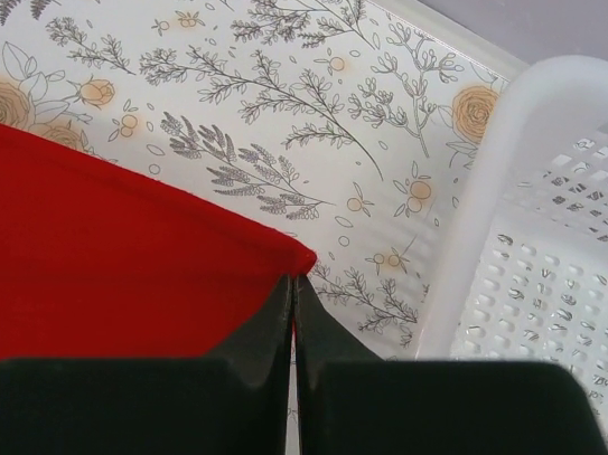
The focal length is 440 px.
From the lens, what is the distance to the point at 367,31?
11.02 inches

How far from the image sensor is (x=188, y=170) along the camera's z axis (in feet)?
0.83

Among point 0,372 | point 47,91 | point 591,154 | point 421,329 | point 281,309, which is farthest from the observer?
point 47,91

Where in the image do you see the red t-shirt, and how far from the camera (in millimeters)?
(84, 233), 222 millimeters

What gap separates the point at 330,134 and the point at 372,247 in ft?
0.24

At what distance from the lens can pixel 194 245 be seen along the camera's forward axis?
21.9 centimetres

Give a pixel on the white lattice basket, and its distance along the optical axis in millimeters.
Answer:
(476, 177), 163 millimeters

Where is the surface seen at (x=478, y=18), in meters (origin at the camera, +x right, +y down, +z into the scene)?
(0.115, -0.138, 0.289)

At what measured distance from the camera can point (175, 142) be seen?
0.836 feet

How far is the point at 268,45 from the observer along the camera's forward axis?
10.66 inches

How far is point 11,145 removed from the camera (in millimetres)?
226

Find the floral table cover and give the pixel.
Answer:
[252, 78]

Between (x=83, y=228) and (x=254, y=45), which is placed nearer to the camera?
(x=83, y=228)

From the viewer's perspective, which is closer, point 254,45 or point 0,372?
point 0,372

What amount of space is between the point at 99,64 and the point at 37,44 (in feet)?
0.12

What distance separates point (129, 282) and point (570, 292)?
0.830ft

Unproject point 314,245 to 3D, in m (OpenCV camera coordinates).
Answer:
(0.006, 0.010, 0.255)

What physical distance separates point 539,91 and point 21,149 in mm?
245

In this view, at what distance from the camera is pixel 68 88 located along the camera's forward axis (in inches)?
9.93

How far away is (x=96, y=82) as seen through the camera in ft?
0.84
